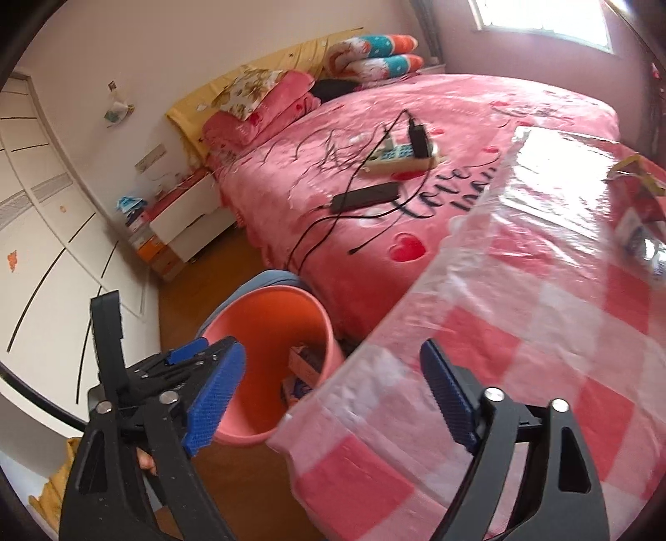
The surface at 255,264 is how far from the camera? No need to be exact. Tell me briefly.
Estimated at 52 inches.
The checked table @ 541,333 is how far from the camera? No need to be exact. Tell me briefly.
Estimated at 5 inches.
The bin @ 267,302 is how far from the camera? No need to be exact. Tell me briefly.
Estimated at 14 inches.
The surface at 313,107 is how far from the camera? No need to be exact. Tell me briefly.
Estimated at 54 inches.
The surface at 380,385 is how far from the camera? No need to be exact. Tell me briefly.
Estimated at 6 inches.
